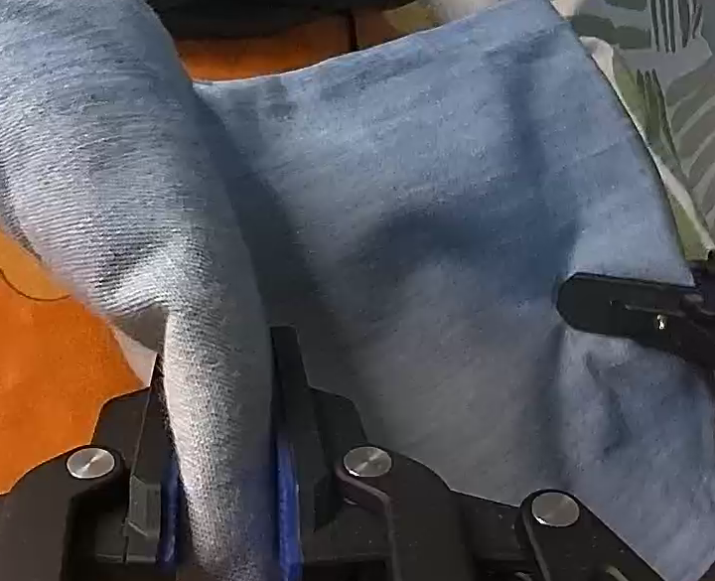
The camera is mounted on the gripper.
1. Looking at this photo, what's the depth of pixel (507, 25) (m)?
Approximately 0.205 m.
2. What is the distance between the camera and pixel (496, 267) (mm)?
Close to 197 mm.
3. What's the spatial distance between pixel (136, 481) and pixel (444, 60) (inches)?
They're about 6.8 in apart.
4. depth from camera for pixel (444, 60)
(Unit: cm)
20.0 cm or so.
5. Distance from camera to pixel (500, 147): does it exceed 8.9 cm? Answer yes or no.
Yes.
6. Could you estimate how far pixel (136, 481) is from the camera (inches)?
It's roughly 3.1 in from the lens.
